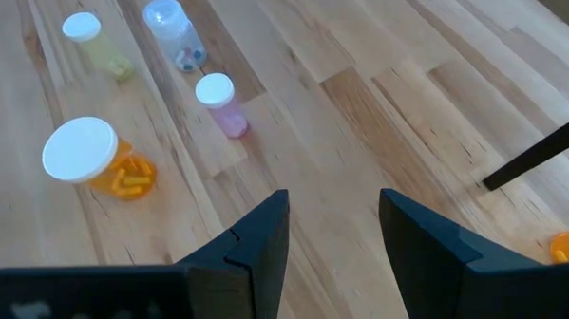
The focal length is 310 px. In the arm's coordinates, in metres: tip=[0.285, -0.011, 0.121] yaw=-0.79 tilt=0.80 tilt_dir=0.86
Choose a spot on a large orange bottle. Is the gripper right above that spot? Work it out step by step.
Large orange bottle: at (96, 162)
Where the gripper would land: (337, 249)
Error right in the picture ≈ -0.152 m
Error up in the picture ≈ 0.044 m
Picture right, in the arm's axes = (cos(yaw), sin(yaw)) = (cos(-0.79), sin(-0.79)) = (0.704, -0.710)
Picture up, in the arm's axes = (-sin(yaw), cos(yaw)) = (0.710, 0.704)
Move = error right × picture right + error up × picture up = -0.152 × (0.704, -0.710) + 0.044 × (0.710, 0.704) = (-0.076, 0.139) m
Target = tip + move = (0.285, -0.011) + (-0.076, 0.139) = (0.209, 0.128) m
Distance to move = √((-0.076)² + 0.139²) = 0.158 m
Lined up (within 0.02 m)? 0.158 ≥ 0.02, so no
